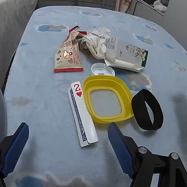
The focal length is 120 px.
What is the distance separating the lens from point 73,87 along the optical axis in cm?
16.2

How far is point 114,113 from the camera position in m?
0.17

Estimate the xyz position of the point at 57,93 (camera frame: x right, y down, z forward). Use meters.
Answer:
(-0.050, 0.000, 0.166)

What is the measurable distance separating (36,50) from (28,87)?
95 mm

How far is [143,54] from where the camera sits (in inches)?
8.69

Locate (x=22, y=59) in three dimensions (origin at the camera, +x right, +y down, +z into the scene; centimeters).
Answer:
(-12.8, -6.5, 19.2)

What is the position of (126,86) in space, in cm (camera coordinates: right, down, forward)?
(5.0, -1.0, 18.2)

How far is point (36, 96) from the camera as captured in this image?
6.10 inches

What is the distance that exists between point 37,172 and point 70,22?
1.222 feet

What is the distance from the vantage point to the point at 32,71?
180 mm

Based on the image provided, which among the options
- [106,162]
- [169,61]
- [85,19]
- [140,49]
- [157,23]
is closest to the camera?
[106,162]

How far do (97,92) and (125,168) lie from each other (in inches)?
4.84

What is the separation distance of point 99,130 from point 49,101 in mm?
76

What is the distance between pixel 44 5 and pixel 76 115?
148.0cm

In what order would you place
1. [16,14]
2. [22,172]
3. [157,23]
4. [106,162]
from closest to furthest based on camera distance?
[22,172]
[106,162]
[16,14]
[157,23]

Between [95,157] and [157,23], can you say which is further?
[157,23]

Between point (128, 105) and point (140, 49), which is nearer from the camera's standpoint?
point (128, 105)

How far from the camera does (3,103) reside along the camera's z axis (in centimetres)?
12.8

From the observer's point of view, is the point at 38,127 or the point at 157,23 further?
the point at 157,23

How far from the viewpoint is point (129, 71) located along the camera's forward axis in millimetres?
232

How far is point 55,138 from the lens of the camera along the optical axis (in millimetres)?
130

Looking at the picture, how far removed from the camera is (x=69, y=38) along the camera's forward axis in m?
0.20

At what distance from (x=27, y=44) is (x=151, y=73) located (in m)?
0.28
